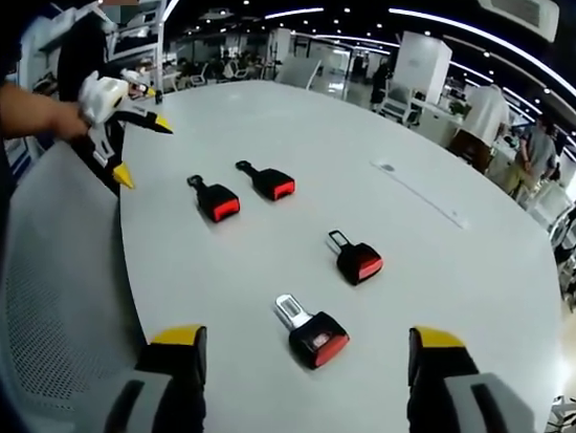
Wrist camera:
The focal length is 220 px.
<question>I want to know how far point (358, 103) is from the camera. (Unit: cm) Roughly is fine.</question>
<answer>433</answer>
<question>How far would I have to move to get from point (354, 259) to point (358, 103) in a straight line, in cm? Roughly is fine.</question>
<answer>504</answer>
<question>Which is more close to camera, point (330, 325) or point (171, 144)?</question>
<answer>point (330, 325)</answer>
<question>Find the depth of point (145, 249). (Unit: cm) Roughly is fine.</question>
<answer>28</answer>
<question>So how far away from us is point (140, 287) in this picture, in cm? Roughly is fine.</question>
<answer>24</answer>
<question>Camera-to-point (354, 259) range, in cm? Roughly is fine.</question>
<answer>27</answer>
